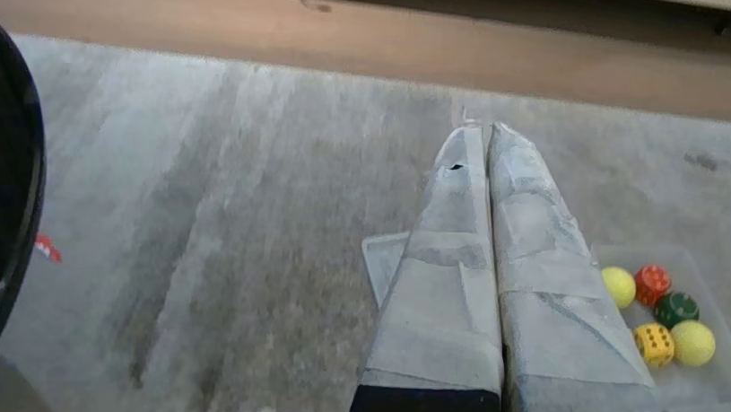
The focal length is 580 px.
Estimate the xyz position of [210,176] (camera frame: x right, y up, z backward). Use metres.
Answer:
(-0.270, 0.053, -1.049)

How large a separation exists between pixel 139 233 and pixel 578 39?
1147 millimetres

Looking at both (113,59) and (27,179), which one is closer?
(27,179)

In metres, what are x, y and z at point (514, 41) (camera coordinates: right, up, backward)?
(0.375, 0.416, -1.423)

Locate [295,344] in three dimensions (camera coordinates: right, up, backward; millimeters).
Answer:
(-98, -195, -851)

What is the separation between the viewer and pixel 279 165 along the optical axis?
1.077 m

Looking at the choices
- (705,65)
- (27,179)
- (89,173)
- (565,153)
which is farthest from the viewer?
(705,65)

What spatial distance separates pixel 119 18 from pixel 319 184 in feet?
2.255

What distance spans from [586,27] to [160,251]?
1203 mm

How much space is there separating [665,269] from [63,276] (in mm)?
949

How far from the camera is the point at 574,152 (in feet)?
3.808

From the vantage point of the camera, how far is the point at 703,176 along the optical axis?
1.140 metres

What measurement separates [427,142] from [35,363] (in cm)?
71.4

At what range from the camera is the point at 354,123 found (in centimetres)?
116.6

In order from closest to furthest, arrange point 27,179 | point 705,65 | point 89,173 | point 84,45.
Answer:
point 27,179 < point 89,173 < point 84,45 < point 705,65

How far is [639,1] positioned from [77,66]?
1.488m

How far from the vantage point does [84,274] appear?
2.973ft

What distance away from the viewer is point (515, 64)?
4.451 feet

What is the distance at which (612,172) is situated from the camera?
1.128m

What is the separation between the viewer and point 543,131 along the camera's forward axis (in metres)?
1.194

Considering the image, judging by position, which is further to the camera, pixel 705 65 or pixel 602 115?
pixel 705 65

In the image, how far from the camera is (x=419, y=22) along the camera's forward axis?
1443mm

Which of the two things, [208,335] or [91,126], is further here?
[91,126]
